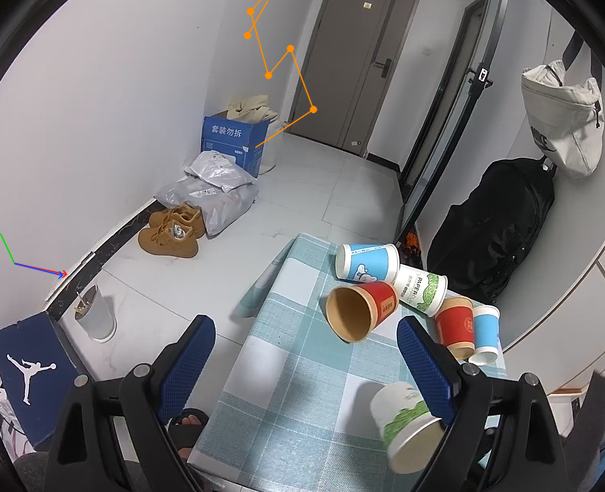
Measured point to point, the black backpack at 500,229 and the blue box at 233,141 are 112.8 cm apart.
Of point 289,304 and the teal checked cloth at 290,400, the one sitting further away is point 289,304.
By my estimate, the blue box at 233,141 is 108.3 cm from the camera.
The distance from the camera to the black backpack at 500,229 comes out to 41.1 cm.
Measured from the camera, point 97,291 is 45.7 cm away.
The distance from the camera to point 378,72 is 176.4 cm.
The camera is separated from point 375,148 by 222.7 cm.
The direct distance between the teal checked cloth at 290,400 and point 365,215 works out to 129.3 cm.
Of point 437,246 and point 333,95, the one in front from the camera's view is point 437,246.
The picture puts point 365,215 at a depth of 140.0 cm.
